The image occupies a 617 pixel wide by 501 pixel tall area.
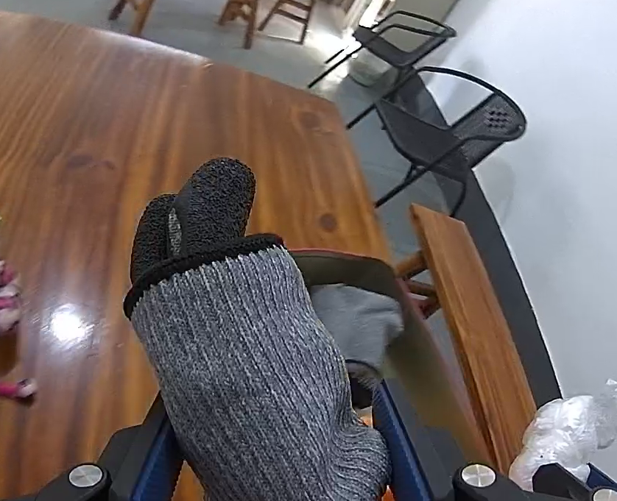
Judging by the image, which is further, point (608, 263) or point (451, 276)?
point (608, 263)

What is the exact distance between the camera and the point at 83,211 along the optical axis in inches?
13.89

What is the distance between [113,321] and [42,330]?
0.054m

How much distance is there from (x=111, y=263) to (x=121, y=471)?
0.290 m

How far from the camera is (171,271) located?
3.91 inches

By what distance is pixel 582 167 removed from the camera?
158.9 cm

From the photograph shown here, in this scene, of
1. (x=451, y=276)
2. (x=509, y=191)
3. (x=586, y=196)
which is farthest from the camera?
(x=509, y=191)

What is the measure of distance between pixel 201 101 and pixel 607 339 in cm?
146.8

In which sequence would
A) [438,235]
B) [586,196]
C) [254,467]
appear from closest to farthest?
1. [254,467]
2. [438,235]
3. [586,196]

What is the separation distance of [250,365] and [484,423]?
0.918 m

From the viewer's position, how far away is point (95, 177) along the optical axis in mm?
383

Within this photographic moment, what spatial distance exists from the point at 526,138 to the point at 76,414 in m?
2.150

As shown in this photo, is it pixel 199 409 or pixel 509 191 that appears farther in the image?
pixel 509 191

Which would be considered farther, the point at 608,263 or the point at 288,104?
the point at 608,263

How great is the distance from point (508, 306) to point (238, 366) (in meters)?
1.886

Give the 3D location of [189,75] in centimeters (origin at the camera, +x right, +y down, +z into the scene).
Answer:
(-16.3, -24.7, 58.6)

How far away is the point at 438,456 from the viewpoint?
0.269ft

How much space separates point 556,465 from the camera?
17.9 cm

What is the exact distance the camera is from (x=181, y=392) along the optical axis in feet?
0.303

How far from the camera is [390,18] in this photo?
2730mm

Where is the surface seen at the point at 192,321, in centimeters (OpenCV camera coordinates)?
(-2.5, 1.5, 9.5)

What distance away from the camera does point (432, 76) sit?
2.870 metres

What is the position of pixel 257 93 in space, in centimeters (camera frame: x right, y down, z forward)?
(-7.3, -23.0, 63.4)
